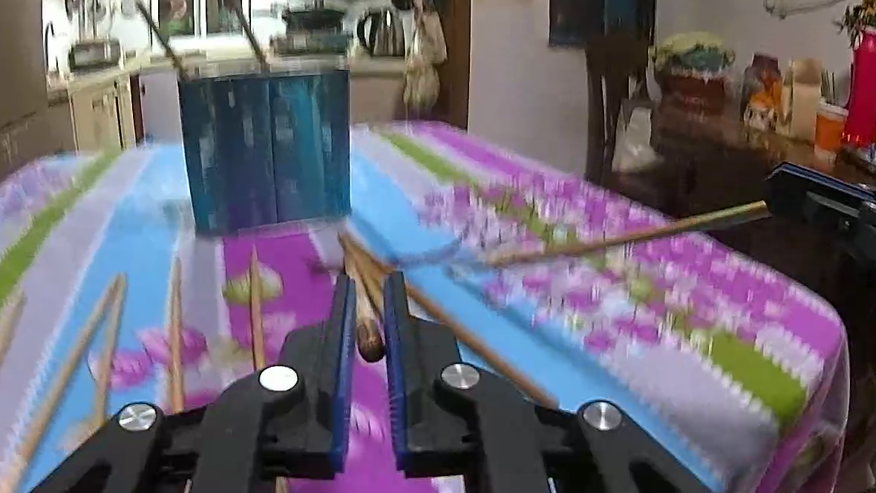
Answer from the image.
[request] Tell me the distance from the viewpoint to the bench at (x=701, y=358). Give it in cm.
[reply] 19.7 centimeters.
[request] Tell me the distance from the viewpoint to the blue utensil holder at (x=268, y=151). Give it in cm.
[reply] 36.7 centimeters.
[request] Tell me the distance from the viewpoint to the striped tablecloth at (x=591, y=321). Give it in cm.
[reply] 25.1 centimeters.
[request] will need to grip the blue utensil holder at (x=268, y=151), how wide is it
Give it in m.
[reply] 0.144 meters.
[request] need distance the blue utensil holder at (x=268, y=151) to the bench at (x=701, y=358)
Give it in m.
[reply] 0.347 meters.
